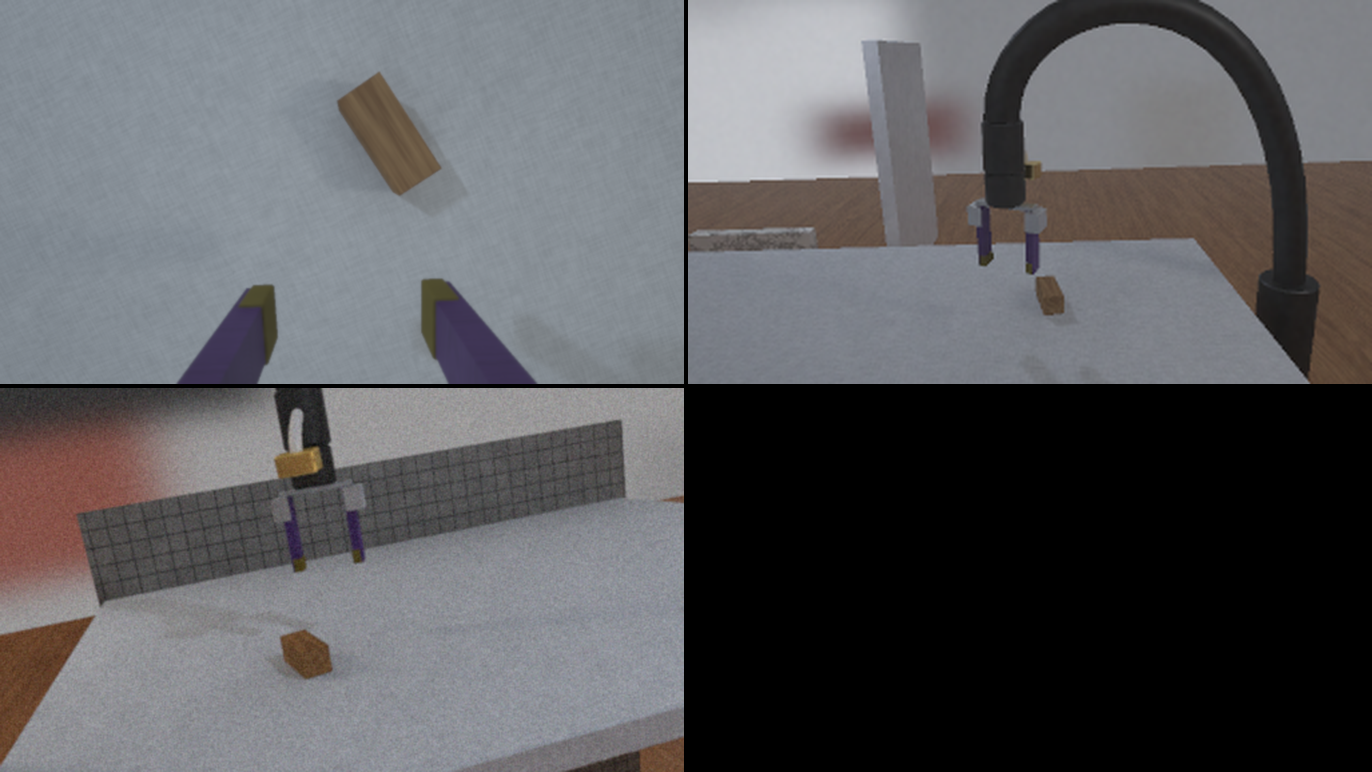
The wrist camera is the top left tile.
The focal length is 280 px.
Only counting the approach direction, the block is forward of the fingertip plane by 0.066 m.
The lateral correction needed for the block is to the right.
